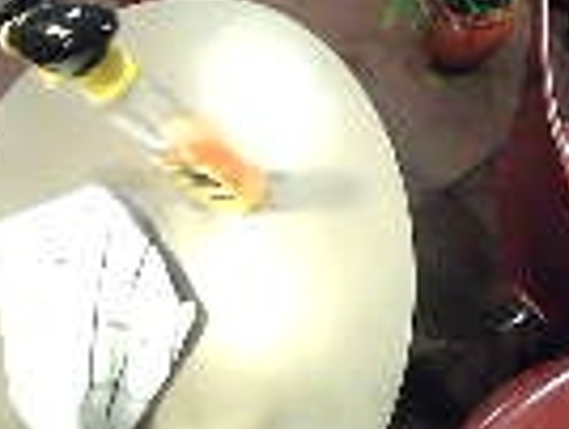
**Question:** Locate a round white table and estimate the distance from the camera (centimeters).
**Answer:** (307,312), 26.8 centimetres

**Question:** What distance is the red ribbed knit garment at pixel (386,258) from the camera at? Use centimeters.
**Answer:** I'd need a view that shows the red ribbed knit garment, and this one doesn't.

